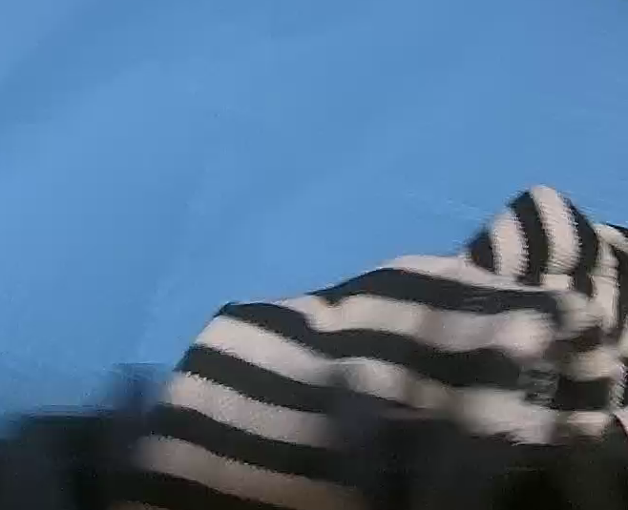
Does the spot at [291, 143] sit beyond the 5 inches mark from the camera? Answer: Yes.
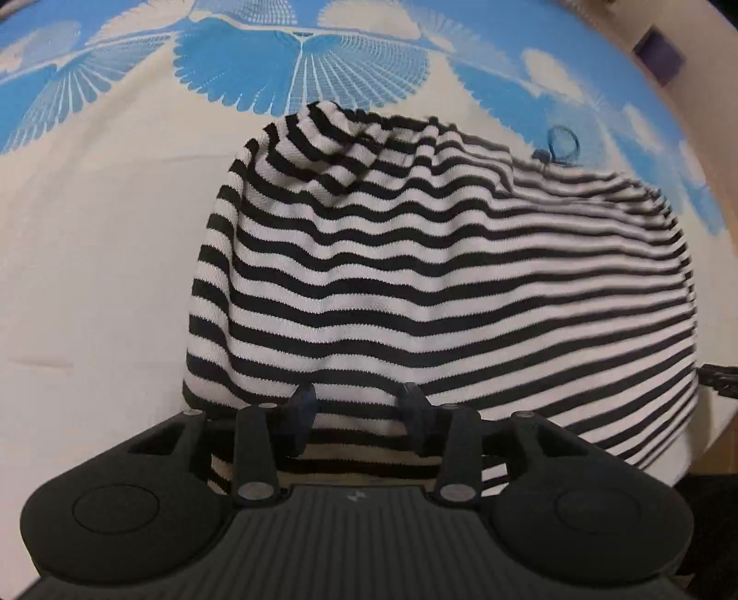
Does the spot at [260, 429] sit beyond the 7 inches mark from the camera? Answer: No.
